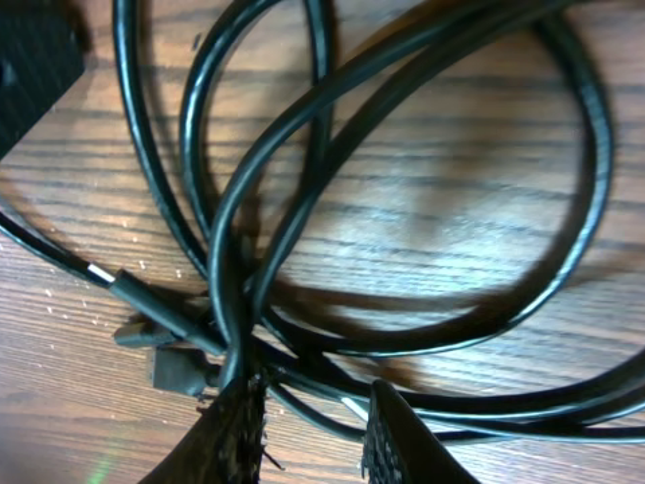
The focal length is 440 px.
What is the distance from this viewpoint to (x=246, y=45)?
0.088 meters

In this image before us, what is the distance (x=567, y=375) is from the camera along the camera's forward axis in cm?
11.7

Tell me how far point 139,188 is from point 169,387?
3.49 inches

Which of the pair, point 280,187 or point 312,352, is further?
point 312,352

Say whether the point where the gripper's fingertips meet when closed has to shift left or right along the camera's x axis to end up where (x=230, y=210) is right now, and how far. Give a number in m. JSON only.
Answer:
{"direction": "left", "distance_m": 0.020}

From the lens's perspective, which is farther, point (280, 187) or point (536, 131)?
point (280, 187)

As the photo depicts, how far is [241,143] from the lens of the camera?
0.102 metres

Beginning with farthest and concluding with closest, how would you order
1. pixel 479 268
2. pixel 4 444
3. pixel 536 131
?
pixel 4 444 > pixel 479 268 > pixel 536 131

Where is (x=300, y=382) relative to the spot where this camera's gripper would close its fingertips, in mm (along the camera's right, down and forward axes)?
(-6, 9, 40)

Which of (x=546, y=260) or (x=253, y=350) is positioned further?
(x=253, y=350)

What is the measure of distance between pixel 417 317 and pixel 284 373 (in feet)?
0.148

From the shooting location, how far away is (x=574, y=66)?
0.074 m

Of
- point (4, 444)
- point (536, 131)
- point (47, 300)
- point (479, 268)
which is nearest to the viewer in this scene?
point (536, 131)

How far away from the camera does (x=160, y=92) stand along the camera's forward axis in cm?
10.0

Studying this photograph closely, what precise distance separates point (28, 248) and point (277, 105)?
0.346 feet

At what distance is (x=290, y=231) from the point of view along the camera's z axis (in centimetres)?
10.4

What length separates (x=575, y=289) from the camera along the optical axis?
10.1 cm

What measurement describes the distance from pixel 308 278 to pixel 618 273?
0.074m

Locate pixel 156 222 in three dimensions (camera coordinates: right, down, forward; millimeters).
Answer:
(-48, -6, 125)

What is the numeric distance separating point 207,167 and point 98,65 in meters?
0.033

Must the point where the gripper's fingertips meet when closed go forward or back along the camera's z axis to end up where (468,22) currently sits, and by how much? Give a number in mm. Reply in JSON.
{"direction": "back", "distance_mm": 23}

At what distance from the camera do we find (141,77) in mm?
99

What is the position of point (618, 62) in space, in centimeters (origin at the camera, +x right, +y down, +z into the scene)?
(5.0, -3.0, 7.3)

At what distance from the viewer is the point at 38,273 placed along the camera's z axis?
157 millimetres

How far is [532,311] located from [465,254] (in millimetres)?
22

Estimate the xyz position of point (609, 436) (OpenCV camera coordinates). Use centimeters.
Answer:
(8.1, 5.5, 12.2)

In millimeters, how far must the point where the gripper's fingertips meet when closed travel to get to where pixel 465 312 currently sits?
46
